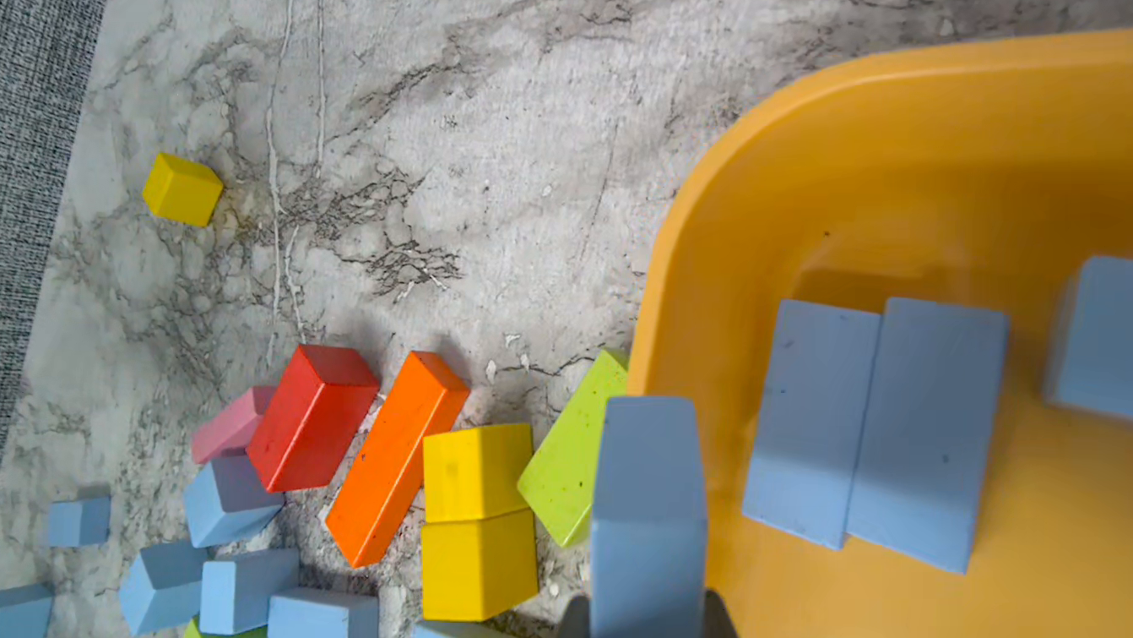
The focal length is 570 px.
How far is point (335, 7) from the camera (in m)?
0.350
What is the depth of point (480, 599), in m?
0.193
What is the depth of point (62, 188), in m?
0.601
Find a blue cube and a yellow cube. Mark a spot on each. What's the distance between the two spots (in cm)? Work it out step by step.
Blue cube: pixel (230, 506), depth ≈ 28.2 cm
Yellow cube: pixel (185, 186), depth ≈ 36.9 cm
Gap in the image plane ≈ 19.0 cm
Depth gap = 36.9 - 28.2 = 8.7 cm
Straight-line distance = √(gap in the image plane² + depth gap²) = √(19.0² + 8.7²) = 20.9 cm
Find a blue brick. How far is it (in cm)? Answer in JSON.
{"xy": [939, 358], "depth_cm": 14.3}
